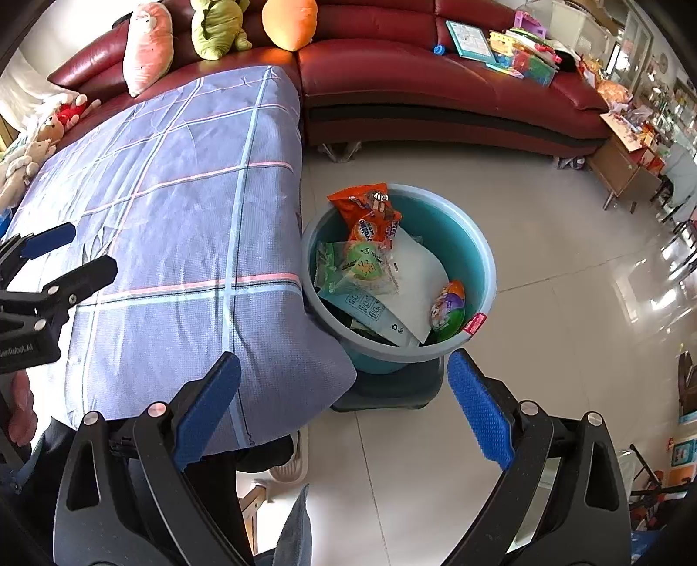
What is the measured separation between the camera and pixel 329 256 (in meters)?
0.314

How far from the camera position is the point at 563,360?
0.658 metres

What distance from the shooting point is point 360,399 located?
512mm

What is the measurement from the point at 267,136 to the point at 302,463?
63.8cm

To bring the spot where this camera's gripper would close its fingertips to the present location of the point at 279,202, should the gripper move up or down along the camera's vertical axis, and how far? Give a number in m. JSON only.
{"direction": "up", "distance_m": 0.114}

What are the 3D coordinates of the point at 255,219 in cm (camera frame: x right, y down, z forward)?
(-8.4, -5.9, 23.5)

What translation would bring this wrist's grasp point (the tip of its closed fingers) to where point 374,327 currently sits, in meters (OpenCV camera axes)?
(0.035, 0.017, 0.181)

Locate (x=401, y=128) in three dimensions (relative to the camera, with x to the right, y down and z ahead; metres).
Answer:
(0.213, -0.569, 0.856)

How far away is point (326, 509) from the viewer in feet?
1.565

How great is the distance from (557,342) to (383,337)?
0.798 m

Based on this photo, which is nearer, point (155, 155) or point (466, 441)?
point (155, 155)

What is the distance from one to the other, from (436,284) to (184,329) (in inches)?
12.32

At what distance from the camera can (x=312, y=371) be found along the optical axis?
19.1cm

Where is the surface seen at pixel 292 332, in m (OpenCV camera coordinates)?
(-0.038, 0.037, 0.193)

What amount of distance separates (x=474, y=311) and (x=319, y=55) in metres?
0.951

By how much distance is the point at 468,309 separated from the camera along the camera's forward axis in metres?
0.308

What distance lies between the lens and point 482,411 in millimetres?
73

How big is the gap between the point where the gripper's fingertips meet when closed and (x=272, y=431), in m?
0.114

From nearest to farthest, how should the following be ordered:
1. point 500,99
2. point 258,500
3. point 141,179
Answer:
point 141,179
point 258,500
point 500,99

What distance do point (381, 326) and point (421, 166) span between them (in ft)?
3.018

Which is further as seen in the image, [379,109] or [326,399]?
[379,109]

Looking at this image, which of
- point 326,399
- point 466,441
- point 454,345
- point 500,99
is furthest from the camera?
point 500,99

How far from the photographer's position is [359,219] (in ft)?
1.055

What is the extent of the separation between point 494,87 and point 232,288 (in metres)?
1.154

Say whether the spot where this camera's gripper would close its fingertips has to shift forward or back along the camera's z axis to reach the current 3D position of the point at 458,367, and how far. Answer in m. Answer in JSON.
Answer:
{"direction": "back", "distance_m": 0.031}

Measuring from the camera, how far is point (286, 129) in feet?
1.060

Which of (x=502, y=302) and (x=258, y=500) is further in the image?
(x=502, y=302)
